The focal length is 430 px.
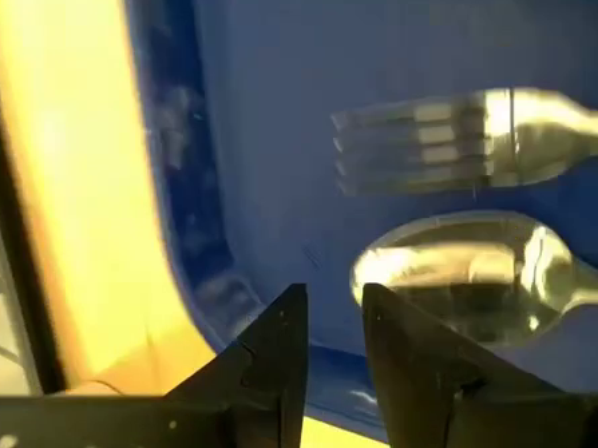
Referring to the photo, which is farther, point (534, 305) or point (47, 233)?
point (47, 233)

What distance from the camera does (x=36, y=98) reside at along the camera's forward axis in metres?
0.258

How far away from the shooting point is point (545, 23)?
0.110m

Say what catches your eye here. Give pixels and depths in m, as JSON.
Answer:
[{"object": "spoon", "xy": [476, 272], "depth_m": 0.118}]

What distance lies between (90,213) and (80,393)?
0.417ft

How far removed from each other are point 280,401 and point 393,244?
0.078m

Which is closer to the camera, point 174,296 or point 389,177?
point 389,177

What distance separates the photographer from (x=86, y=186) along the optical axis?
25.3cm

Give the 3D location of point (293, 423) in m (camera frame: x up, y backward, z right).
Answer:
(-0.031, -0.068, -0.001)

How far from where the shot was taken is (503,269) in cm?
11.6

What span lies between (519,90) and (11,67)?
0.933ft

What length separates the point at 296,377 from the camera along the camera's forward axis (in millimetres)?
68

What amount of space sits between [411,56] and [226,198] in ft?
0.314

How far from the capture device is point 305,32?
0.149m

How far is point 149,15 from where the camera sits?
0.165 meters

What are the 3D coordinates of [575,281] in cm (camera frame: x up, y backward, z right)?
(-1.5, -11.4, 7.4)

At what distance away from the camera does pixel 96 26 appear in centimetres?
21.1

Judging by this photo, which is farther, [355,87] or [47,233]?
[47,233]
